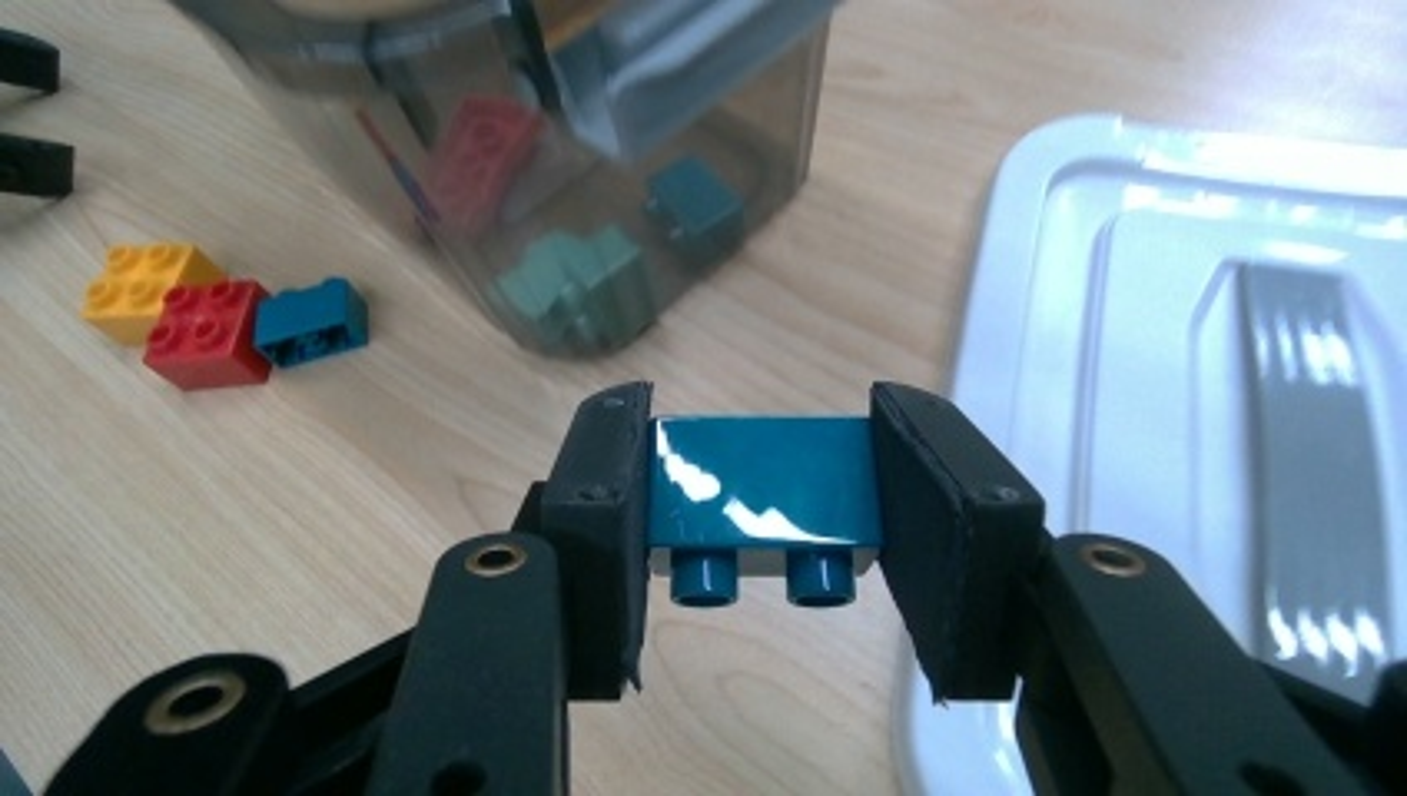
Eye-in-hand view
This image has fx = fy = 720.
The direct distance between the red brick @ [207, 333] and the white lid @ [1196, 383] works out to 0.303 metres.
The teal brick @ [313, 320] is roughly 0.023 metres across.
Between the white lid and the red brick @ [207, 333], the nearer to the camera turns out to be the white lid.
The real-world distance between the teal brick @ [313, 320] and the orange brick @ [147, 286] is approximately 0.064 metres.
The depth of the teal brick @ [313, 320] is 0.237 metres.
